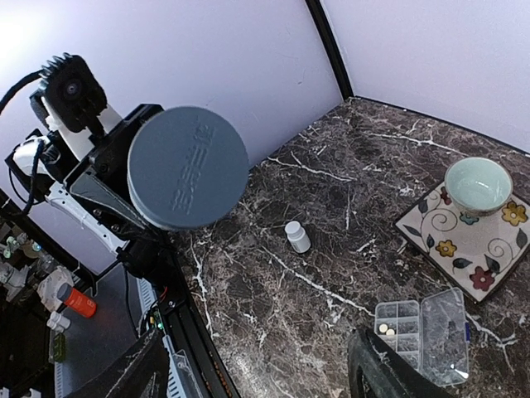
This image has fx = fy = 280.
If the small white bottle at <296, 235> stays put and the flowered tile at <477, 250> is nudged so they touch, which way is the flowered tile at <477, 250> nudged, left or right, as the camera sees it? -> Left.
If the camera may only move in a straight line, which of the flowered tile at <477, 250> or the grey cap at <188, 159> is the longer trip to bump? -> The flowered tile.
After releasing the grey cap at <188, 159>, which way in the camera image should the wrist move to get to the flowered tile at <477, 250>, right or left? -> Right.
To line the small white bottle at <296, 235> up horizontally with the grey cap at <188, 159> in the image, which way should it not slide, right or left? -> Right.
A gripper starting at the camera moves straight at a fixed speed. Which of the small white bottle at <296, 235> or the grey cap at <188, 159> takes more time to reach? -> The small white bottle.
